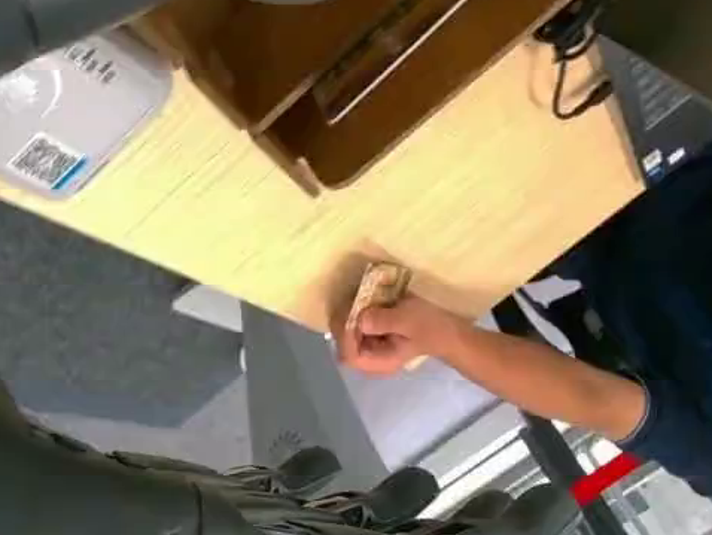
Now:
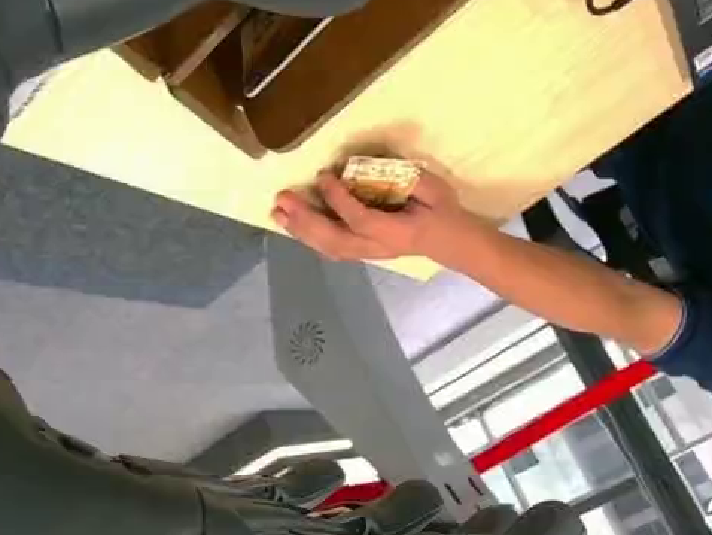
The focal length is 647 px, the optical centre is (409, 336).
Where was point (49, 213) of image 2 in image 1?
[29, 331]
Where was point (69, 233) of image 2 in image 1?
[46, 351]
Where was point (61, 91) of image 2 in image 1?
[111, 168]
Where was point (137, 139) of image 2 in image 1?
[167, 216]
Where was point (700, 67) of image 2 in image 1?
[649, 168]
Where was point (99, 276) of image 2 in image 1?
[72, 395]
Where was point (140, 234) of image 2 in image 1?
[118, 352]
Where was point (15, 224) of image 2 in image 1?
out of view
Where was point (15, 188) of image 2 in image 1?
out of view
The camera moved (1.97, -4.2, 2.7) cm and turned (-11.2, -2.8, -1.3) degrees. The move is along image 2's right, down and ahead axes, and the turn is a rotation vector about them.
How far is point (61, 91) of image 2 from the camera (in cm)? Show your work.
Match in image 1: (111, 168)
Lens distortion: small
With the camera's turn undone = (111, 168) rotated by (11.2, 2.8, 1.3) degrees = (134, 22)
Shift in x = 134 - 61 = 73 px
Pixels from centre = 134 - 409 = -275 px
Depth = (focal length * move right - pixels from centre * move ahead) / shift = (647 * 1.97 - (-275) * 2.7) / 73 = (1274.59 - (-742.5)) / 73 = 2017.09 / 73 = 27.6 cm
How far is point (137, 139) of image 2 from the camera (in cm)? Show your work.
Match in image 1: (167, 216)
Lens distortion: small
With the camera's turn undone = (167, 216) rotated by (11.2, 2.8, 1.3) degrees = (194, 76)
Shift in y = 76 - 139 = -63 px
Pixels from centre = 76 - 336 = -260 px
Depth = (focal length * move down - pixels from centre * move ahead) / shift = (647 * (-4.2) - (-260) * 2.7) / (-63) = (-2717.4 - (-702)) / (-63) = -2015.4 / (-63) = 32.0 cm
